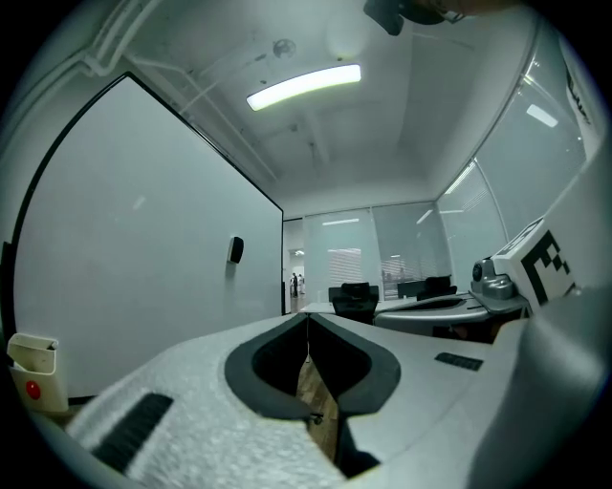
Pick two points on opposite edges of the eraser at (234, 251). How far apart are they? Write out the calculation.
Real size ≈ 11.2 cm
Opposite edges: (233, 264), (237, 237)
Size in pixels = √((237 − 233)² + (264 − 237)²) = 27 px
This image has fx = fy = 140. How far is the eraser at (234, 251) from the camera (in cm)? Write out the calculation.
Distance from the camera = focal length × real size ÷ size in pixels = 140 × 11.2 ÷ 27 = 58.1 cm
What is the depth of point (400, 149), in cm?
237.9
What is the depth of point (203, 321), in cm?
39.5
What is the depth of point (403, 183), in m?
2.304
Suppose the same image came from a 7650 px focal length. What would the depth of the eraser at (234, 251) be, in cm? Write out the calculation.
Distance from the camera = focal length × real size ÷ size in pixels = 7650 × 11.2 ÷ 27 = 3173.3 cm
